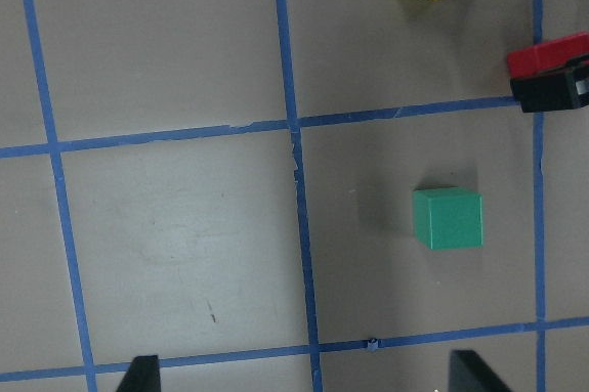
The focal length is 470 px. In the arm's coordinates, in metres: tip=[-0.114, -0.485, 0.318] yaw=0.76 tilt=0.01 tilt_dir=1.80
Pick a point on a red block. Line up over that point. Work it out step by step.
Red block: pixel (531, 60)
Spot straight below the gripper: (276, 216)
Error right in the picture ≈ 0.228 m
Error up in the picture ≈ 0.144 m
Picture right, in the arm's axes = (cos(yaw), sin(yaw)) = (cos(0.76), sin(0.76)) = (0.725, 0.689)
Picture up, in the arm's axes = (-sin(yaw), cos(yaw)) = (-0.689, 0.725)
Move = error right × picture right + error up × picture up = 0.228 × (0.725, 0.689) + 0.144 × (-0.689, 0.725) = (0.066, 0.261) m
Target = tip + move = (-0.114, -0.485) + (0.066, 0.261) = (-0.048, -0.224) m
Length of the move = √(0.066² + 0.261²) = 0.269 m
Already lined up (within 0.02 m)? 0.269 ≥ 0.02, so no
